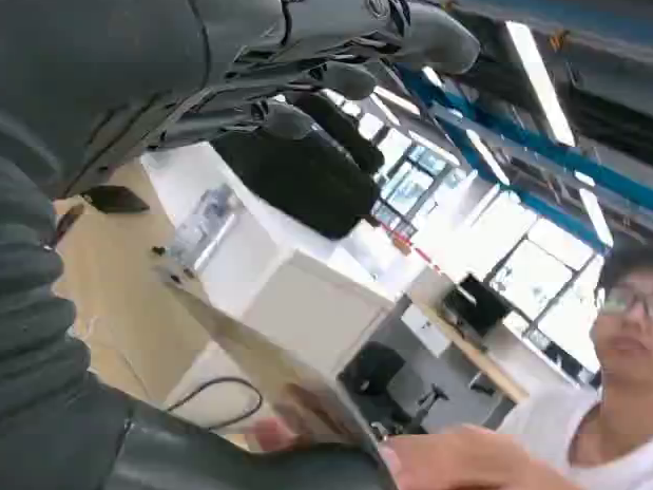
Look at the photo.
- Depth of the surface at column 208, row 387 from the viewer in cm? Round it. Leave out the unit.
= 54
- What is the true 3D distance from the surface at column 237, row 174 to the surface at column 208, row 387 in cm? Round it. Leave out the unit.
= 28
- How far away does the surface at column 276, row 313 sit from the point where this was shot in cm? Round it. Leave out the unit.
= 53
